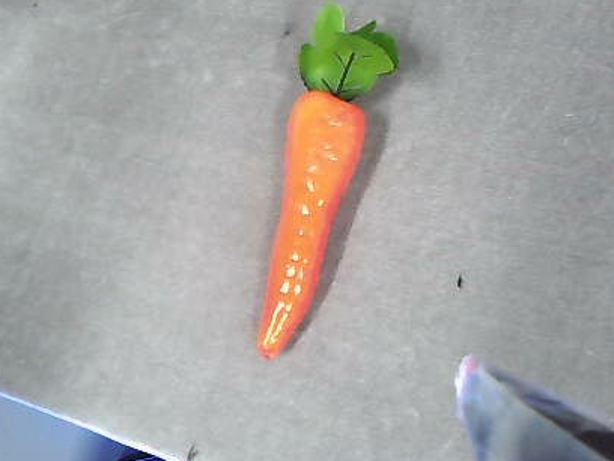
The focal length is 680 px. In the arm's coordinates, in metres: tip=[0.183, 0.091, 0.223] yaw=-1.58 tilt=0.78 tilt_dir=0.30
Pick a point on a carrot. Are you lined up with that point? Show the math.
Carrot: pixel (313, 208)
Going straight down, the gripper lands at: (359, 454)
Error right in the image ≈ -0.012 m
Error up in the image ≈ 0.119 m
Image right, in the arm's axes = (cos(yaw), sin(yaw)) = (cos(-1.58), sin(-1.58)) = (-0.009, -1.000)
Image up, in the arm's axes = (-sin(yaw), cos(yaw)) = (1.000, -0.009)
Move = error right · image right + error up · image up = -0.012 · (-0.009, -1.000) + 0.119 · (1.000, -0.009) = (0.119, 0.011) m
Target = tip + move = (0.183, 0.091) + (0.119, 0.011) = (0.302, 0.102) m
Distance to move = √(0.119² + 0.011²) = 0.120 m
Lined up (within 0.02 m)? 0.120 ≥ 0.02, so no
